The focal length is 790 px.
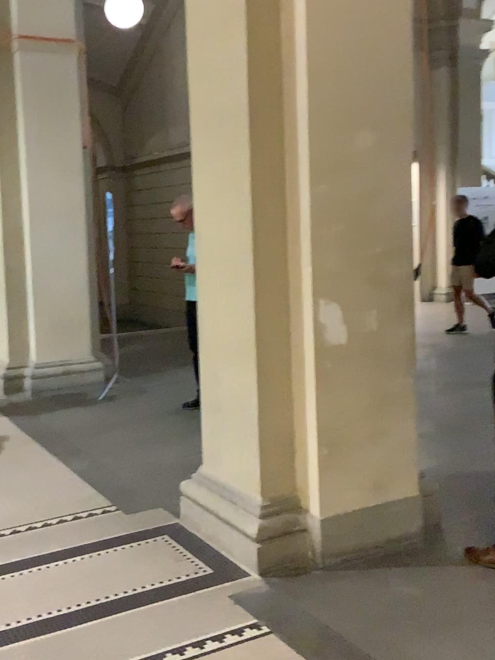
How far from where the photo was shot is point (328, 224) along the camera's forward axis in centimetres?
340

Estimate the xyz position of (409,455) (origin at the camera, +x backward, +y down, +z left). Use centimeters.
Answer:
(-376, 58, -75)

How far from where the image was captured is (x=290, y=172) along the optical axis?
134 inches

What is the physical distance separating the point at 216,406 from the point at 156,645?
3.84 feet

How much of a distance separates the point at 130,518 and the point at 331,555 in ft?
3.60

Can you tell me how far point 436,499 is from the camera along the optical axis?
4200 millimetres

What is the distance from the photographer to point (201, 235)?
370 centimetres

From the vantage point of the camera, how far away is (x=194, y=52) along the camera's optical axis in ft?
11.9

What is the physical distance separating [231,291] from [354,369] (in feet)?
2.11

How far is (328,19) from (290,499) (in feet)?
6.89

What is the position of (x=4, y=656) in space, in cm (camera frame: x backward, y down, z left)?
(-282, 114, 85)

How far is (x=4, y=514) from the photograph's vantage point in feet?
13.5

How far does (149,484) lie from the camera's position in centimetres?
457

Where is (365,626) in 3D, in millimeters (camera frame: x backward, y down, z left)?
(-3006, 1081, -428)

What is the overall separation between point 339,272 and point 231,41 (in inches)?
43.2

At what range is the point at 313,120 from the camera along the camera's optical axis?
10.9ft

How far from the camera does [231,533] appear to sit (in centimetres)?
368
